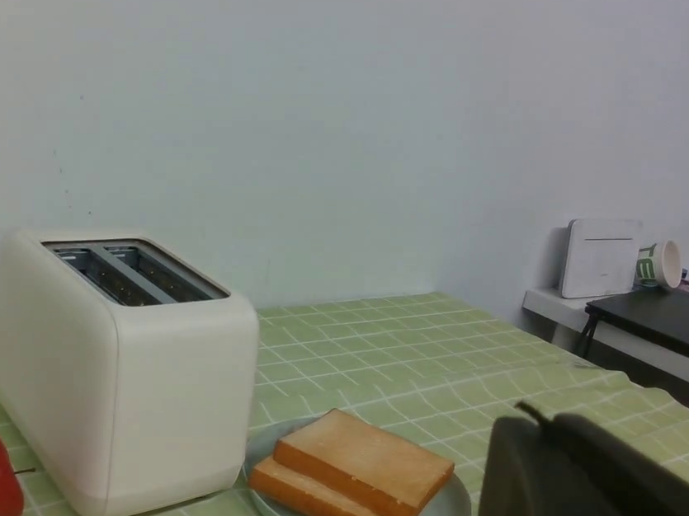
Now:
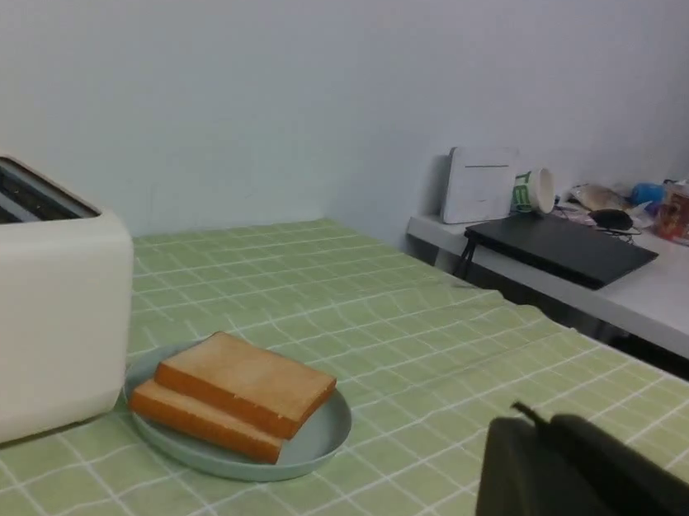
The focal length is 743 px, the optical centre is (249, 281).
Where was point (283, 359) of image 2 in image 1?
[399, 441]
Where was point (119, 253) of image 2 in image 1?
[246, 333]
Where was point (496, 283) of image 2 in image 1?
[619, 362]
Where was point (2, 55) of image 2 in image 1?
[135, 143]
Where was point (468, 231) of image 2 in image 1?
[589, 306]
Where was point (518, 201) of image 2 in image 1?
[642, 275]
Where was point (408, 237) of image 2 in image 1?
[524, 312]
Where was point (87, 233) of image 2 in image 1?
[218, 314]
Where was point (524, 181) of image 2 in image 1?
[648, 255]
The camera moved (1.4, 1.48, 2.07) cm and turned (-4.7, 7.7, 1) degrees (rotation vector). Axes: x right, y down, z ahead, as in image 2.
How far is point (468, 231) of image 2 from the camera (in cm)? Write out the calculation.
In image 1: (589, 306)
Lens distortion: small
Without the rotation = (589, 306) rotated by (4.7, -7.7, -1) degrees = (475, 240)
Parallax in y = 240 − 231 = 9 px, too small to triangulate
Depth ≈ 131.6 cm
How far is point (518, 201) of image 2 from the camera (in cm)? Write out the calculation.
In image 1: (642, 275)
Lens distortion: small
Without the rotation = (642, 275) rotated by (4.7, -7.7, -1) degrees = (523, 210)
Parallax in y = 210 − 201 = 9 px, too small to triangulate
Depth ≈ 153.3 cm
